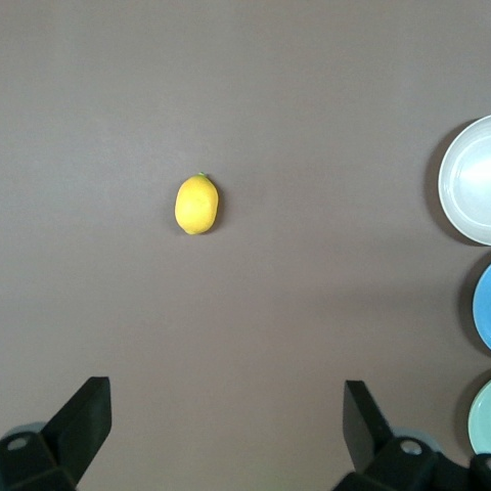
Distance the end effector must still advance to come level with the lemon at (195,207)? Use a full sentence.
Along the gripper's pointing direction, the lemon at (195,207) lies ahead of the fingertips by 0.418 metres.
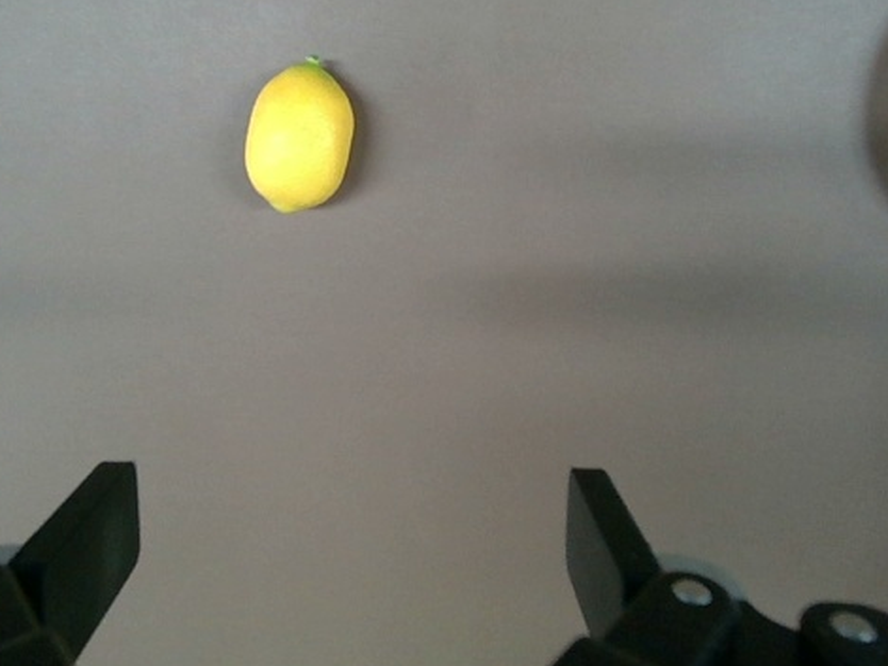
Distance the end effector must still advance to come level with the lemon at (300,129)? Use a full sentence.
Along the gripper's pointing direction, the lemon at (300,129) lies ahead of the fingertips by 0.259 metres.
